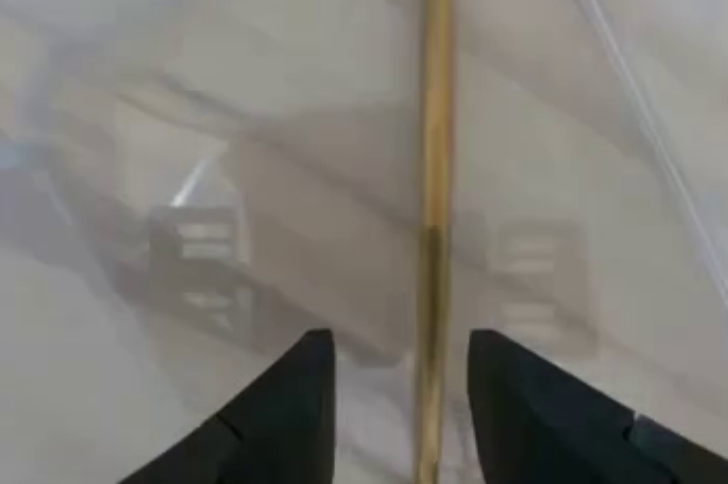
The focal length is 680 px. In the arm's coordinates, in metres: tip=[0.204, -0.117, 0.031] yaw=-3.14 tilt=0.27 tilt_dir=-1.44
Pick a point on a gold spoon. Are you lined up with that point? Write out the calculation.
Gold spoon: at (428, 234)
Where the gripper would land: (402, 303)
Gap right in the image ~ 0.005 m
Gap up in the image ~ 0.016 m
Image right, in the arm's axes = (cos(yaw), sin(yaw)) = (cos(-3.14), sin(-3.14)) = (-1.000, -0.002)
Image up, in the arm's axes = (-sin(yaw), cos(yaw)) = (0.002, -1.000)
Move = gap right * image right + gap up * image up = 0.005 * (-1.000, -0.002) + 0.016 * (0.002, -1.000) = (-0.005, -0.016) m
New position = tip + move = (0.204, -0.117) + (-0.005, -0.016) = (0.199, -0.133) m
Distance to move = sqrt((-0.005)**2 + (-0.016)**2) = 0.017 m
Lined up (within 0.02 m)? 0.017 < 0.02, so yes
